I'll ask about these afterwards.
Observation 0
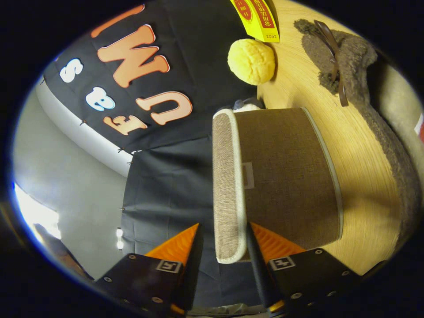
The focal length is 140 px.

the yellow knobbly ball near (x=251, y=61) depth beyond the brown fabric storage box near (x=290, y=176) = 99 mm
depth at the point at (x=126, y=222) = 1026 mm
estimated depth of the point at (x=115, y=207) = 2130 mm
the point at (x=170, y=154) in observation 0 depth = 1181 mm
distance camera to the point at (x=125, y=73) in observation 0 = 512 mm
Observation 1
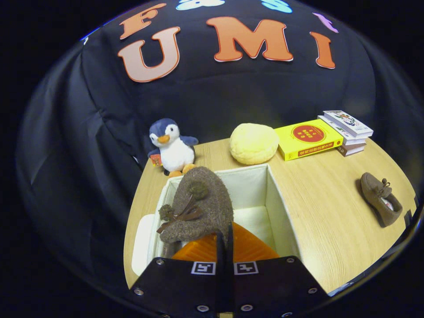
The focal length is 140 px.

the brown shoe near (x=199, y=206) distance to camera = 133 mm
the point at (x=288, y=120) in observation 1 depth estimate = 669 mm
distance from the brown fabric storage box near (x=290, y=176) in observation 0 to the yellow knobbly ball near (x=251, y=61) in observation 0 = 321 mm
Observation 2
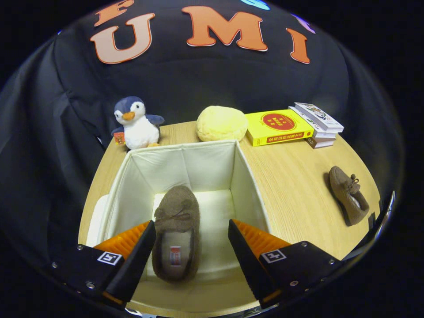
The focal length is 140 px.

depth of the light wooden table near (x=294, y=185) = 361 mm
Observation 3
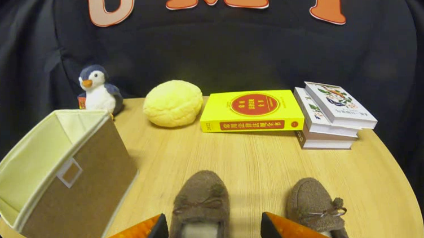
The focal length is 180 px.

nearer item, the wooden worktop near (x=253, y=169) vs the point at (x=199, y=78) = the wooden worktop near (x=253, y=169)
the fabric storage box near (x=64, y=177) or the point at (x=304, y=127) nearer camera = the fabric storage box near (x=64, y=177)
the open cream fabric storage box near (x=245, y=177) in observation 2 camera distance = 208 mm
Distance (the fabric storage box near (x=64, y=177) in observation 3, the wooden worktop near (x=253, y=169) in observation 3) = 351 mm
